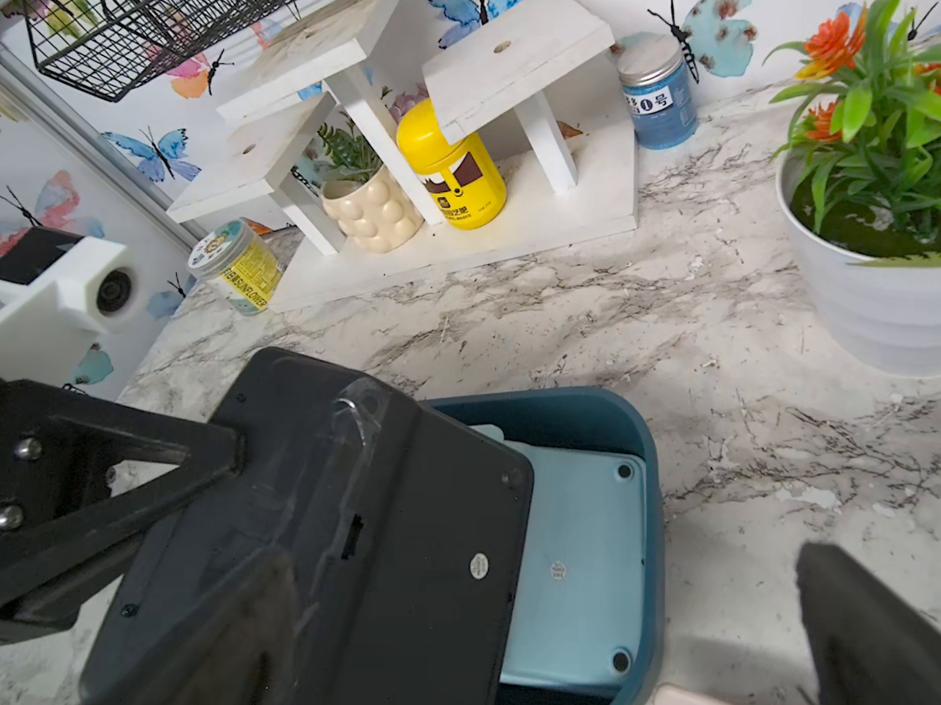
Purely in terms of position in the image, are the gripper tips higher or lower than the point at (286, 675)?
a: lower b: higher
b
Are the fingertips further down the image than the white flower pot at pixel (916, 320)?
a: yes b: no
a
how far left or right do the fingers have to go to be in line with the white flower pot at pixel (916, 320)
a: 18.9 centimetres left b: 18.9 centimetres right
b
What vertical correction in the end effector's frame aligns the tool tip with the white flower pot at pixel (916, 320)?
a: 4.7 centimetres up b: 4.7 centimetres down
b
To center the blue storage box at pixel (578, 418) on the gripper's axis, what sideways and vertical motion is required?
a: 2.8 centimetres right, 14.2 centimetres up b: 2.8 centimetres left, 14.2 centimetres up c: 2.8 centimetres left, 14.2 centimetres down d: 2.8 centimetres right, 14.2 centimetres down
d
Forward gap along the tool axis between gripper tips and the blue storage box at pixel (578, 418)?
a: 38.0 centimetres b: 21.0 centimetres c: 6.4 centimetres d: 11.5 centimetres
b
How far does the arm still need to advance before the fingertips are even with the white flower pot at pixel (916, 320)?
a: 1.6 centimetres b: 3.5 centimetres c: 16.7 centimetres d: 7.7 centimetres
c
